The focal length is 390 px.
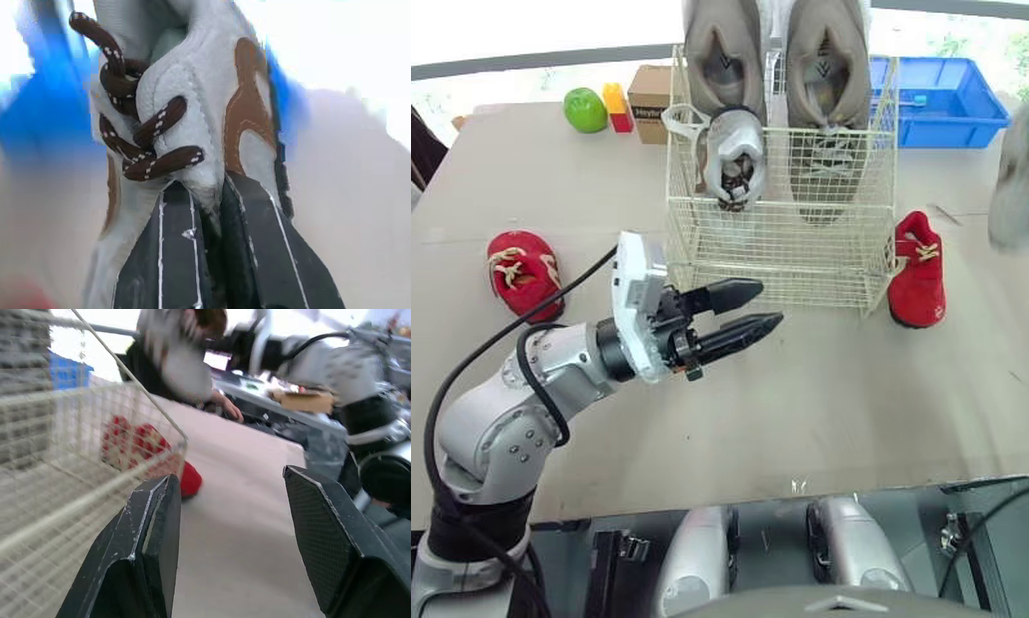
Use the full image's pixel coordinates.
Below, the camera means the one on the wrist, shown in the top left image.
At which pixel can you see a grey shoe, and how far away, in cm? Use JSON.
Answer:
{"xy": [171, 67], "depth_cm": 9.0}

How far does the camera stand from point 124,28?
109mm

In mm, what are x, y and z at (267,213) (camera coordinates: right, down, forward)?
(11, 11, 76)

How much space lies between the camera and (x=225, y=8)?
0.371ft

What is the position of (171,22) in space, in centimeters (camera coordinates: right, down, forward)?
(-1.1, -4.1, 11.9)

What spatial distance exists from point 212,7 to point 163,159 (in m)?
0.05

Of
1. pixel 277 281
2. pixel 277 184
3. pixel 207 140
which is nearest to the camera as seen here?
pixel 277 281

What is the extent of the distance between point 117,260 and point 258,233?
1.86 inches

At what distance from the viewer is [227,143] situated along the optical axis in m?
0.10

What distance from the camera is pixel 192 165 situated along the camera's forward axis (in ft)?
0.28

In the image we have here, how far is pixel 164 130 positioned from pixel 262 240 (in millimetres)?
33

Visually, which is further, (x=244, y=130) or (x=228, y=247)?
(x=244, y=130)

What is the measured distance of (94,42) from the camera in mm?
94

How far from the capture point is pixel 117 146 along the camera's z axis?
97mm

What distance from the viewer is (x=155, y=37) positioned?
4.66 inches

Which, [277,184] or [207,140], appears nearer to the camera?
[207,140]

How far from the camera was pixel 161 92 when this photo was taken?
0.292 feet

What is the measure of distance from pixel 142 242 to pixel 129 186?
1.24 inches
